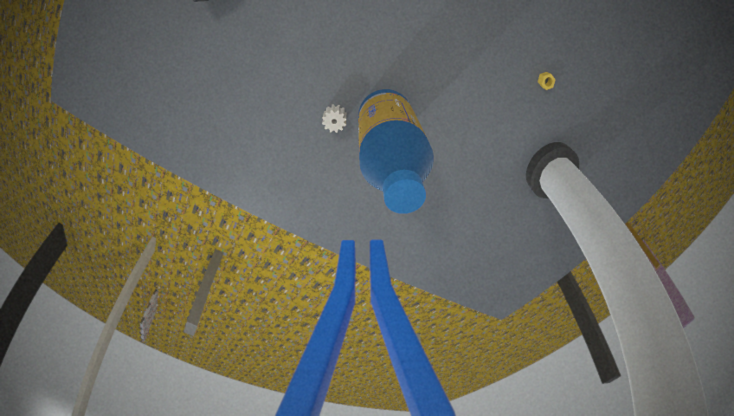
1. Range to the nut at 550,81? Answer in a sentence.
The nut at 550,81 is at a depth of 29.9 centimeters.
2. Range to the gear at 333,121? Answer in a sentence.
The gear at 333,121 is at a depth of 32.5 centimeters.
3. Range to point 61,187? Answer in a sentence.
Point 61,187 is at a depth of 141.2 centimeters.
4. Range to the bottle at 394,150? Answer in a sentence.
The bottle at 394,150 is at a depth of 21.9 centimeters.
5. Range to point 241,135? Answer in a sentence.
Point 241,135 is at a depth of 34.3 centimeters.
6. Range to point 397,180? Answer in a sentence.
Point 397,180 is at a depth of 19.9 centimeters.
